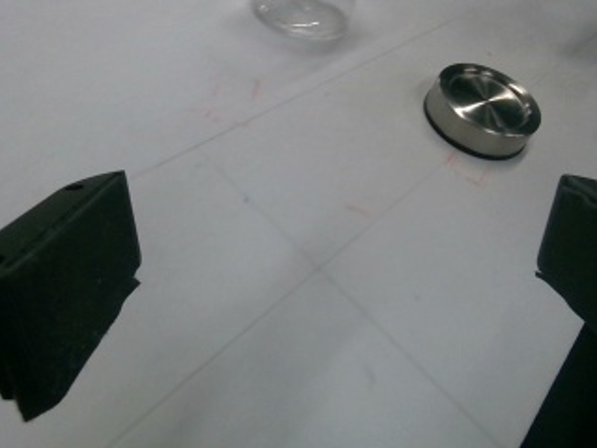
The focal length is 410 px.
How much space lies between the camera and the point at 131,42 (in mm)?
255

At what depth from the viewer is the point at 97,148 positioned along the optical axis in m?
0.203

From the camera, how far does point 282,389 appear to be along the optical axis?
15.4 cm

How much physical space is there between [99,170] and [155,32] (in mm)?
120

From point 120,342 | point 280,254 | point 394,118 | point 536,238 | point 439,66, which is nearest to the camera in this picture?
point 120,342

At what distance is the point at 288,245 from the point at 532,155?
0.186 meters

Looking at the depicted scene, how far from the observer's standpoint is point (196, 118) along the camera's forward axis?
0.744ft

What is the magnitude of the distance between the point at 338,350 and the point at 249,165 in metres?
0.105

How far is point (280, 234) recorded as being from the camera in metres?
0.194

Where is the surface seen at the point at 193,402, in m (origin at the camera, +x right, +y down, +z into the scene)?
(-0.038, 0.064, 0.146)

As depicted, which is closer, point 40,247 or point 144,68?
point 40,247

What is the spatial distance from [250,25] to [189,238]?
0.181m

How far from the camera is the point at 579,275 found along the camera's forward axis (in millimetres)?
74

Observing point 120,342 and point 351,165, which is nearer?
point 120,342

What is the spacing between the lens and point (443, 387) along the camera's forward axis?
0.540ft

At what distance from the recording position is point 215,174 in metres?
0.207

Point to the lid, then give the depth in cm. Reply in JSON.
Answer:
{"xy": [482, 109], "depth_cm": 25.2}

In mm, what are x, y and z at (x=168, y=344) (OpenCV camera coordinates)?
(-49, 46, 156)
